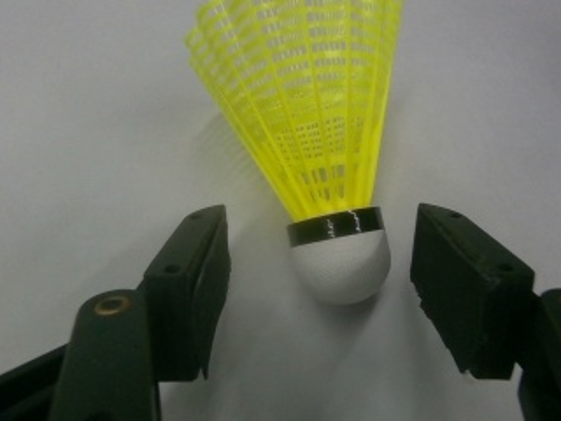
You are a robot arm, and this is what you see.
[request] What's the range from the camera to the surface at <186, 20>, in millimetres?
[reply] 162 mm
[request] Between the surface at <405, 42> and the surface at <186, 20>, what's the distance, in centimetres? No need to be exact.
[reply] 10 cm
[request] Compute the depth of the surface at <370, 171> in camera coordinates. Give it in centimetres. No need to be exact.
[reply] 10 cm
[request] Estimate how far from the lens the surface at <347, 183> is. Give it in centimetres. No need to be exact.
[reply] 10 cm
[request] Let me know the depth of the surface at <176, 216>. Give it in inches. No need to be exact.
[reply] 5 in
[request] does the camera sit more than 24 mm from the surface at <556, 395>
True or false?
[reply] true
